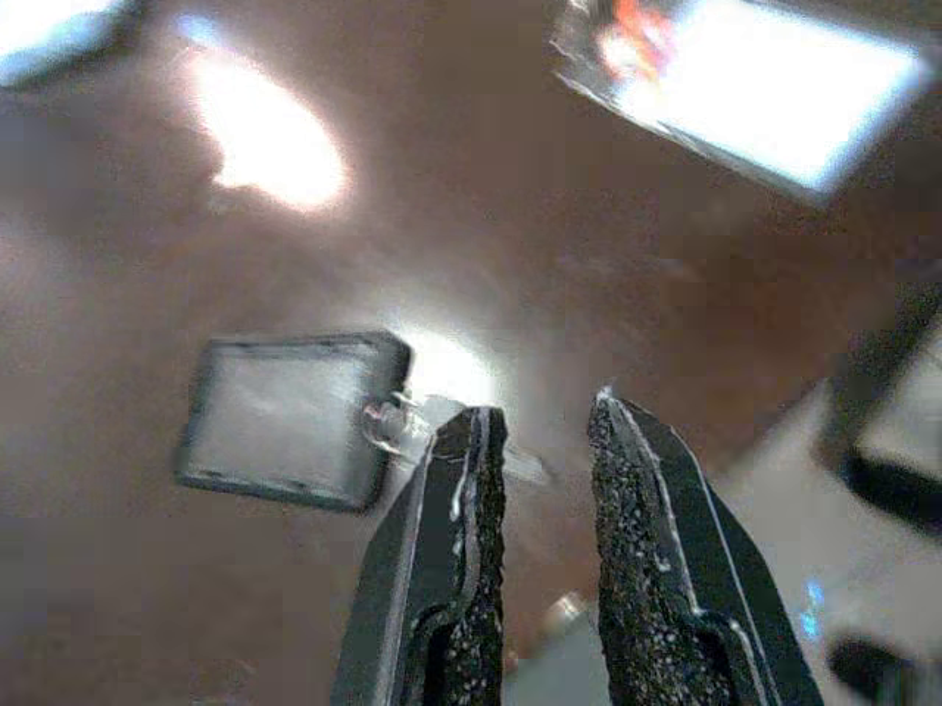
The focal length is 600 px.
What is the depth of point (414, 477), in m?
0.087
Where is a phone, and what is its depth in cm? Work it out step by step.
Position in the image: (287, 418)
Opposite edges: (277, 500), (306, 335)
Span in the image = √((306 - 277)² + (500 - 335)²) = 168 px
Real span ≈ 6.9 cm
Depth = focal length · real span / span in the image = 600 · 6.9 / 168 = 24.6 cm
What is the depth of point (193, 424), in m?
0.270
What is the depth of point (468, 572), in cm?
7.1
